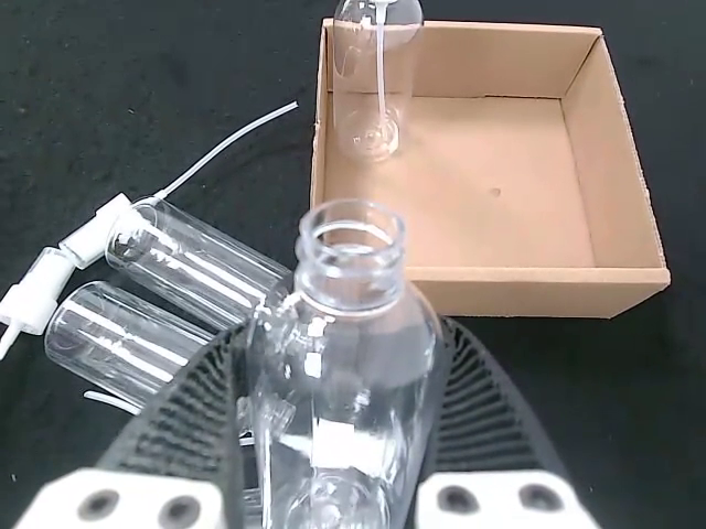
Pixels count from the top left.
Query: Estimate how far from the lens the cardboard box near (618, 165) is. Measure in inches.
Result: about 10.5 in
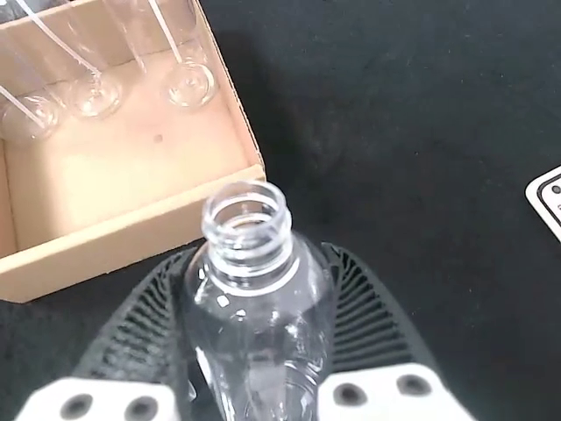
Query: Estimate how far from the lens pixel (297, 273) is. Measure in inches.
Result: about 4.2 in
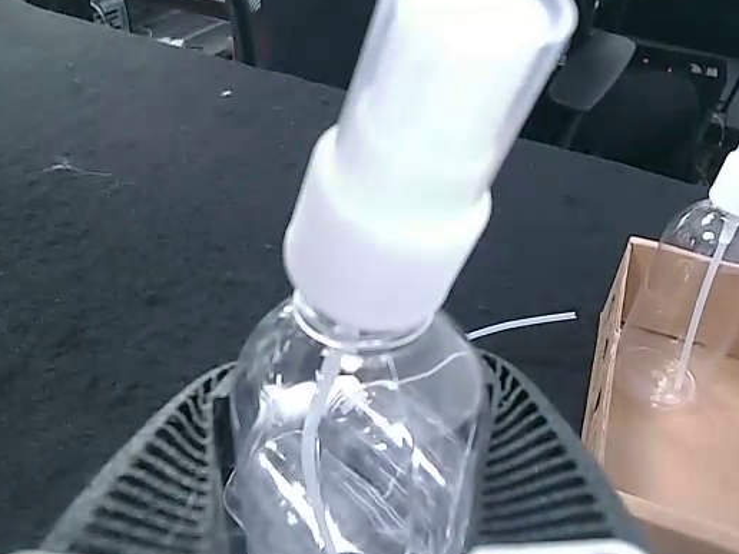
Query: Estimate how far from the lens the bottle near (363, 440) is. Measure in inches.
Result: about 4.2 in
